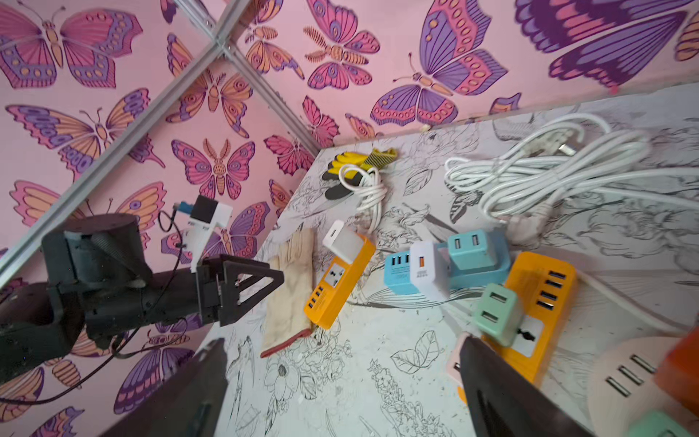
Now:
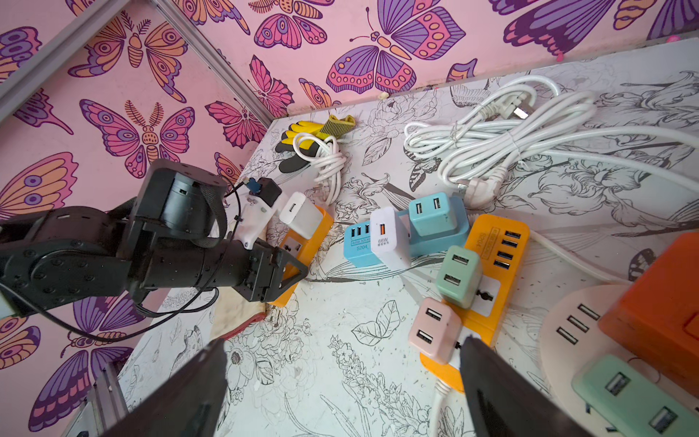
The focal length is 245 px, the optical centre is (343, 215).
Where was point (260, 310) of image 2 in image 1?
[306, 326]
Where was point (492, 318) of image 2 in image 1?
[534, 359]
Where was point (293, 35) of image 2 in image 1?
[342, 78]
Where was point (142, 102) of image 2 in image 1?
[215, 139]
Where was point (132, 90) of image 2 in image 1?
[209, 130]
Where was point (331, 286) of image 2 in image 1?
[372, 311]
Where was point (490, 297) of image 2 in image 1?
[533, 337]
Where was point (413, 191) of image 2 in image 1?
[453, 223]
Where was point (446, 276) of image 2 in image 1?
[483, 313]
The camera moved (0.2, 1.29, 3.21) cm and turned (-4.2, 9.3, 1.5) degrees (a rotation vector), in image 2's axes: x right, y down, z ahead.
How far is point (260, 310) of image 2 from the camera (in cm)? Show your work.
Same point in image 1: (306, 326)
Lens distortion: small
Without the rotation = (306, 326) rotated by (4.2, -9.3, -1.5) degrees = (268, 310)
Parallax in x = 268 − 260 = 8 px, too small to triangulate
Depth by eye ≈ 38.9 cm
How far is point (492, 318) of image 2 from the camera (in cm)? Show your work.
Same point in image 1: (534, 359)
Lens distortion: small, but non-square pixels can throw off triangulation
Depth by eye ≈ 21.6 cm
